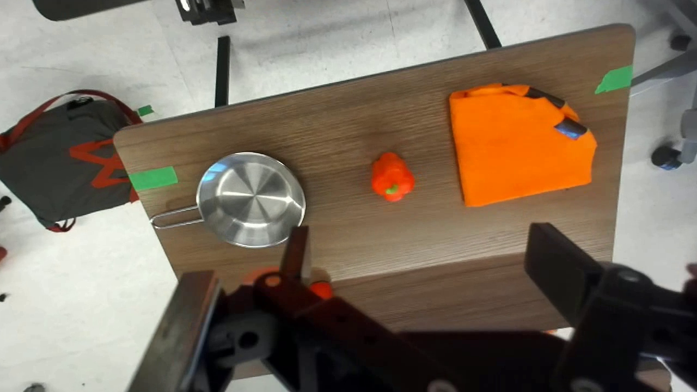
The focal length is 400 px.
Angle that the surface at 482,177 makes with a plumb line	88°
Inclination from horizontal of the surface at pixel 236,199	11°
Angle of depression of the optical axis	64°
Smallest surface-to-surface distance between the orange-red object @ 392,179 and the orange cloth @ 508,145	0.07 metres
